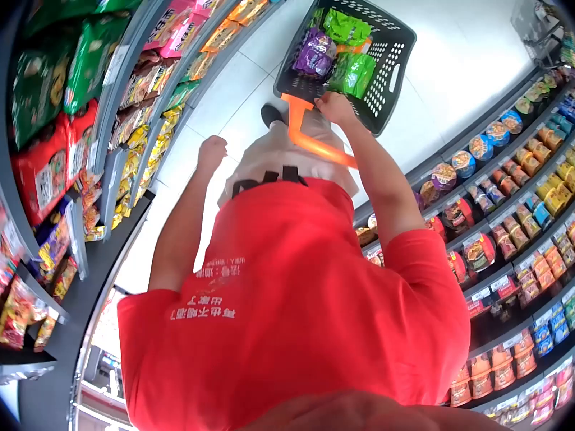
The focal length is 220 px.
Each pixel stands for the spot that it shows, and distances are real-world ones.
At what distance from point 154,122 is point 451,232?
1882mm

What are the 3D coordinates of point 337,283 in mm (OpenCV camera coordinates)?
(54, 75, 230)

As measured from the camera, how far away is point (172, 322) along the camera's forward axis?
20.5 cm

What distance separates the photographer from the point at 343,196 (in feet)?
1.74

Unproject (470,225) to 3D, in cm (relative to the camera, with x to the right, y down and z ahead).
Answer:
(105.6, 6.0, 95.2)

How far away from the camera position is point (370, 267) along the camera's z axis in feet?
0.83

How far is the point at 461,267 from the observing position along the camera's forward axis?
33.05 inches

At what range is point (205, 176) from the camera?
0.47m

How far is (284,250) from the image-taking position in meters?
0.29

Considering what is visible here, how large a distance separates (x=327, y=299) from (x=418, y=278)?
4.50 inches

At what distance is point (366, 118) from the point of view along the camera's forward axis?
0.71m

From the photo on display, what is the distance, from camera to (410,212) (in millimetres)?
331

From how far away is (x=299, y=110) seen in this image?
564 millimetres

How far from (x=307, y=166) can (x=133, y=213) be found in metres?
1.48

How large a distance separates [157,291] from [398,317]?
305 mm

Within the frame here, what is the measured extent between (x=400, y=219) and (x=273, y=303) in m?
0.24

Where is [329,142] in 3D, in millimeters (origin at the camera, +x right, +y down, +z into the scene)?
(115, -200, 574)

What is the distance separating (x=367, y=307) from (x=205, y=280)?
213 millimetres
